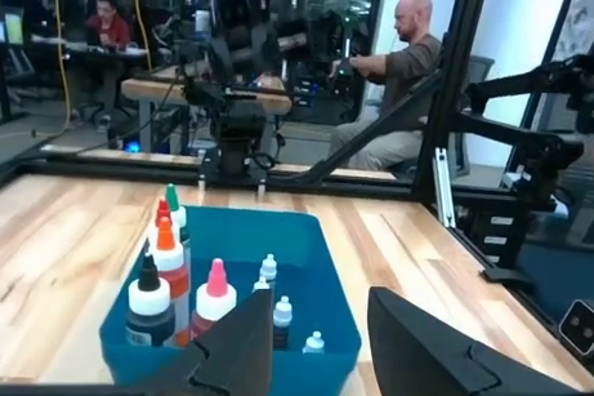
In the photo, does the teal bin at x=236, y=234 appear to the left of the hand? Yes
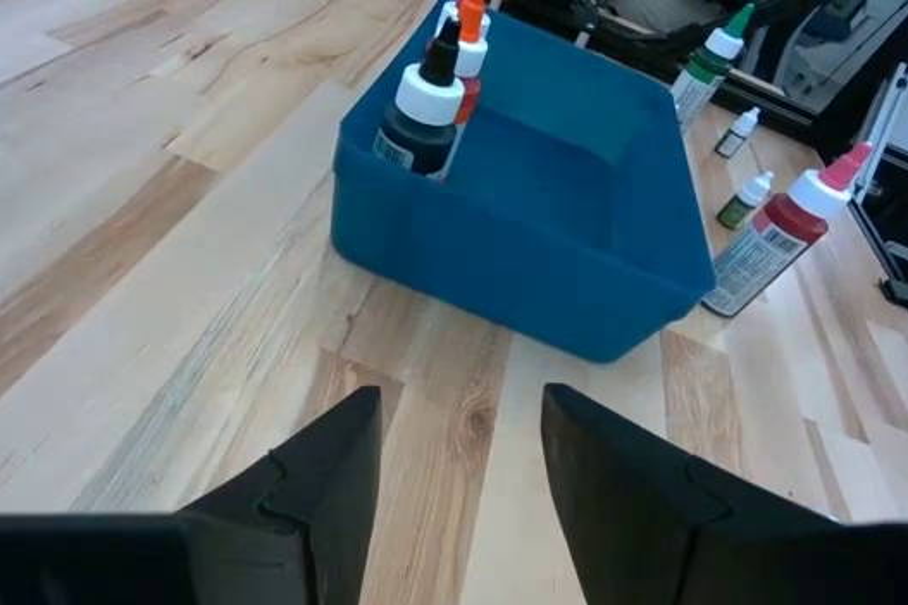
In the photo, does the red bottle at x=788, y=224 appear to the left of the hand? No
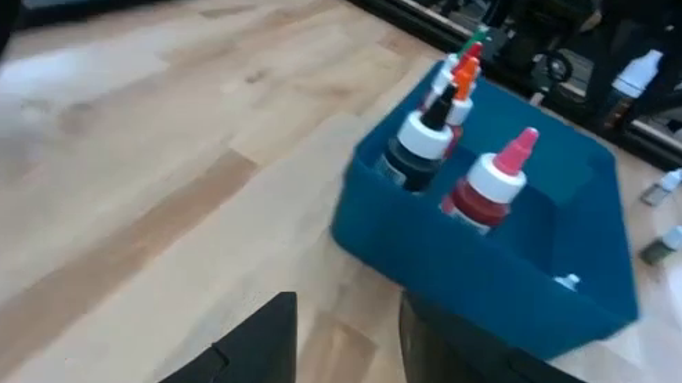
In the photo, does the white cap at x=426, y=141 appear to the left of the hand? No
